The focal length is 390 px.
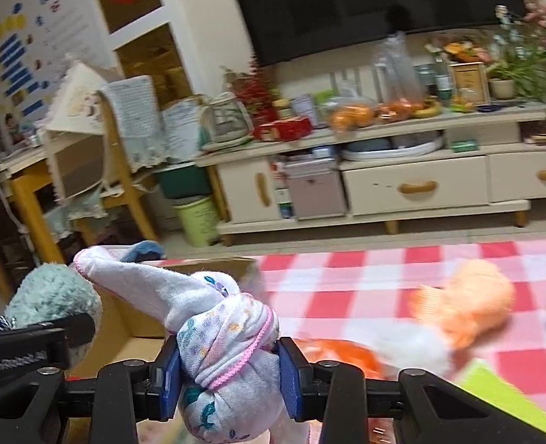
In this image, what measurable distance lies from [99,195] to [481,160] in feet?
5.188

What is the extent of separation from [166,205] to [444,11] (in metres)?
1.648

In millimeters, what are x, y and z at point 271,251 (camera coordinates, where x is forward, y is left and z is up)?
(1603, 6, -117)

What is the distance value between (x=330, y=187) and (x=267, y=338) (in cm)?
133.9

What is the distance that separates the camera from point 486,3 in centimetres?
115.3

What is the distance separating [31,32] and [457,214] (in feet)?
8.602

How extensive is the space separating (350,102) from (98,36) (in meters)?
1.464

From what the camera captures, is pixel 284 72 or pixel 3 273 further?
pixel 3 273

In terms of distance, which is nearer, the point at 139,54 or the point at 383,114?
the point at 383,114

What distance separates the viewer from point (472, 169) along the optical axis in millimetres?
1214

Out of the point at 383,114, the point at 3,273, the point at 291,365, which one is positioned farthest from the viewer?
the point at 3,273

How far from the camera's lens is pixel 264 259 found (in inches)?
22.91

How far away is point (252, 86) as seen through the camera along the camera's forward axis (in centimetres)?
163.7

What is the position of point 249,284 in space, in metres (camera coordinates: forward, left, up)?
(0.364, 0.022, -0.058)

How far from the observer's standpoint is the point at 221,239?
1833 millimetres

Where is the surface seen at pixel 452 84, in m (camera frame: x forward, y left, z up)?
(1.267, -0.663, 0.503)

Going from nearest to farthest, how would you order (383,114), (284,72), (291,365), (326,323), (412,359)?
(291,365)
(412,359)
(326,323)
(383,114)
(284,72)

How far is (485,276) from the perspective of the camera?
1.001 ft

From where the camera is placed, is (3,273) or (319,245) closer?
(319,245)

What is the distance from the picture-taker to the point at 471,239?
4.094ft

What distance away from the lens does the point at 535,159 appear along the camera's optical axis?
110.9 cm

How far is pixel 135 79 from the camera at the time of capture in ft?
5.460

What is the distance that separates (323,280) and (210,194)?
135.6cm
